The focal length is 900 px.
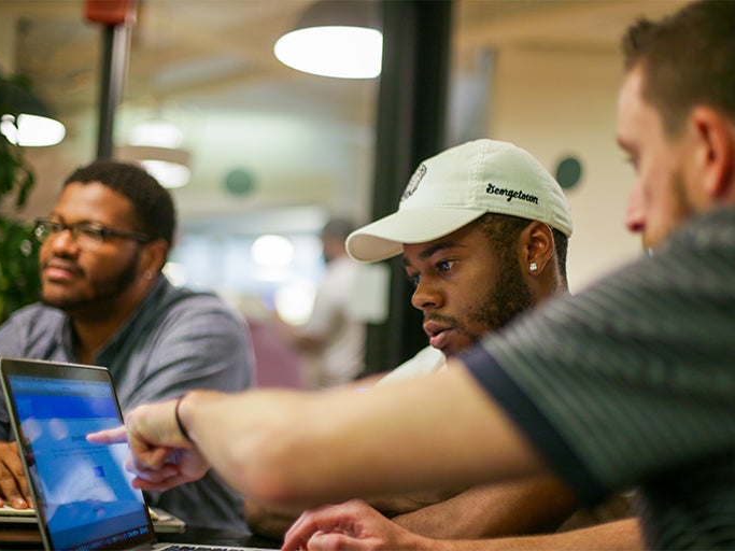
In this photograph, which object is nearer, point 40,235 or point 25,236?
point 40,235

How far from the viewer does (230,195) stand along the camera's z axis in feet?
32.6

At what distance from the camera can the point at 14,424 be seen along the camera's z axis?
3.67 feet

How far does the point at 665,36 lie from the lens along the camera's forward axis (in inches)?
33.6

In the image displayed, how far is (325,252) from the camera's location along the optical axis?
542 cm

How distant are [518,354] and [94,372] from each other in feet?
2.88

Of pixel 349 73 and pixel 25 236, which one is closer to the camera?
pixel 25 236

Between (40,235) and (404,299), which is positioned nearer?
(40,235)

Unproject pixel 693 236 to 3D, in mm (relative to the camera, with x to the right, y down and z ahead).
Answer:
(274, -33, 752)

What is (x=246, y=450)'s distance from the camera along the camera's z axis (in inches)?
32.6

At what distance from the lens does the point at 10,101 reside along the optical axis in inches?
130

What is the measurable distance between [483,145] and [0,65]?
3.88 metres

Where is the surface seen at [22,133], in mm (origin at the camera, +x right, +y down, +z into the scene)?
(-1284, -526, 3373)

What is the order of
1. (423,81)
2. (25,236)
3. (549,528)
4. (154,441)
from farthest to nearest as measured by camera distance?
(423,81)
(25,236)
(549,528)
(154,441)

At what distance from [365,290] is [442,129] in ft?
2.31

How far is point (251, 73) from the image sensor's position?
6816 mm

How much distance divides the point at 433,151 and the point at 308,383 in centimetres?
256

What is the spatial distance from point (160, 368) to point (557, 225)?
95 cm

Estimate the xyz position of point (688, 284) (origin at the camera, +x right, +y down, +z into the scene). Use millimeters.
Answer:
(257, 7, 717)

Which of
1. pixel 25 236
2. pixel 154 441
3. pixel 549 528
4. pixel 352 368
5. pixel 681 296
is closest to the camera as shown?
pixel 681 296

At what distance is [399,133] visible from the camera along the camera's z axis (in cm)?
349

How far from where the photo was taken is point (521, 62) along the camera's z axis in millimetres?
5700

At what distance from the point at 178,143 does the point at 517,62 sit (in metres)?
2.47
